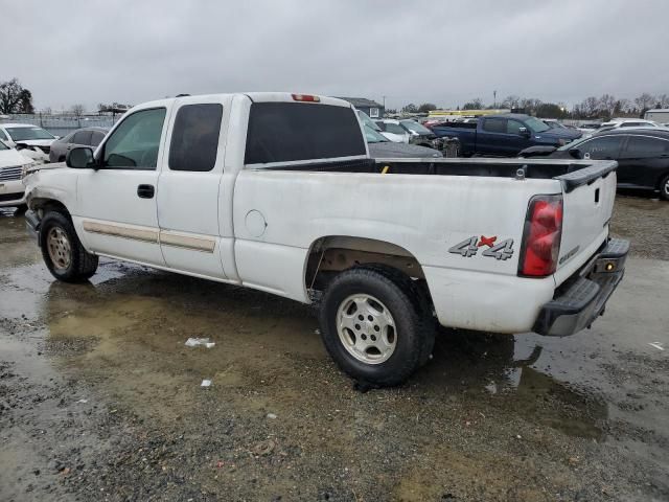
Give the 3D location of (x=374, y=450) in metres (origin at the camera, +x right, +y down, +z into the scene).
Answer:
(0.22, 1.10, 2.88)

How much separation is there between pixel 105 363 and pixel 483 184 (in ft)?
9.91

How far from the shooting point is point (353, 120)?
5.16 m

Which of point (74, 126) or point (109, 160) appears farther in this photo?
point (74, 126)

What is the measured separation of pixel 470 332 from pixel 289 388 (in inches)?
70.3

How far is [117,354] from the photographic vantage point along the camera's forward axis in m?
4.11

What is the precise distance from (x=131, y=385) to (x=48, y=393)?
0.53 m

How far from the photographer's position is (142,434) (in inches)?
120

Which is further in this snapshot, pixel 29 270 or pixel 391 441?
pixel 29 270

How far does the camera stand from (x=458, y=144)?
1806cm

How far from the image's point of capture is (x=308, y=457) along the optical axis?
9.28 feet

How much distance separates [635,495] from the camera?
8.26 feet

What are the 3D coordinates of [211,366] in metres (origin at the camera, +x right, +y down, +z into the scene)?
(-0.91, 0.86, 3.89)

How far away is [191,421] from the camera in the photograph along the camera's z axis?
3174 millimetres

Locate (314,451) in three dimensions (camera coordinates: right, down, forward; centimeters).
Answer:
(-11, 110, 288)

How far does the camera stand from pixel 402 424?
123 inches

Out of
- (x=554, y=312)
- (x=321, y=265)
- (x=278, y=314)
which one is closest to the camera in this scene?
(x=554, y=312)

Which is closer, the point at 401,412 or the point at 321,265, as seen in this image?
the point at 401,412

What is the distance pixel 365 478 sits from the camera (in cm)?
266

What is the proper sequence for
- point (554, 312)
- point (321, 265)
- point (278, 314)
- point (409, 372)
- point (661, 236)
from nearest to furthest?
point (554, 312) → point (409, 372) → point (321, 265) → point (278, 314) → point (661, 236)

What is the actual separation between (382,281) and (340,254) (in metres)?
0.64

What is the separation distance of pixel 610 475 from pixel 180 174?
3553 mm

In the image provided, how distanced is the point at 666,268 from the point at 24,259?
8.24 metres
